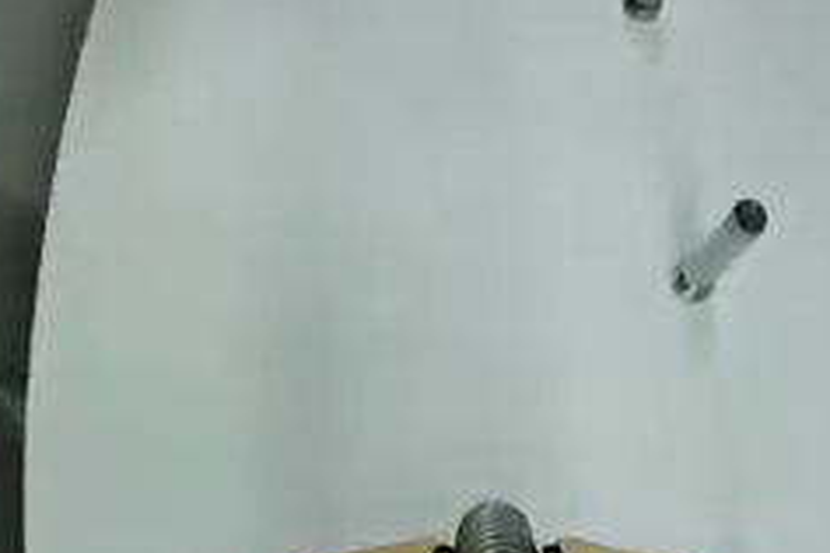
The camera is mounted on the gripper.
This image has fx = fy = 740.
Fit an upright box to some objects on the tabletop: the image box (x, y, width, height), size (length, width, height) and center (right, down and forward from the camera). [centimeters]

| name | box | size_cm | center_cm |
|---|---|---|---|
| metal bolt | [672, 200, 95, 104] | [1.3, 1.2, 5.8] | [9.1, -0.4, 21.7] |

